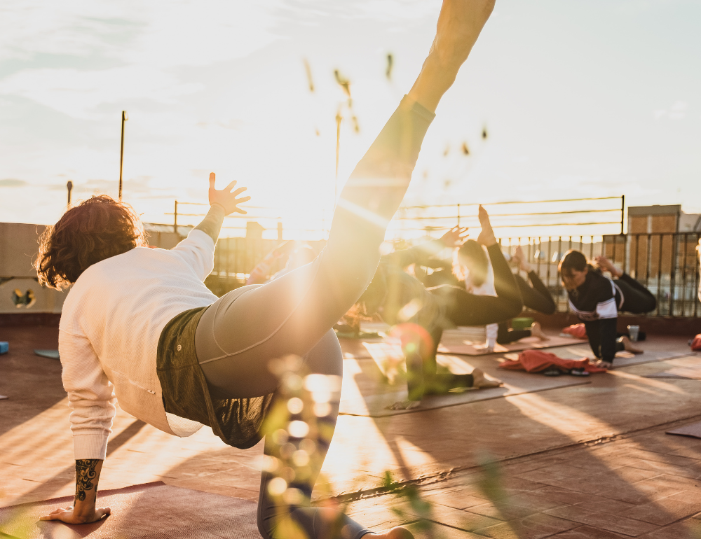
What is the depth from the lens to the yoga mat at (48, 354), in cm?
878.9
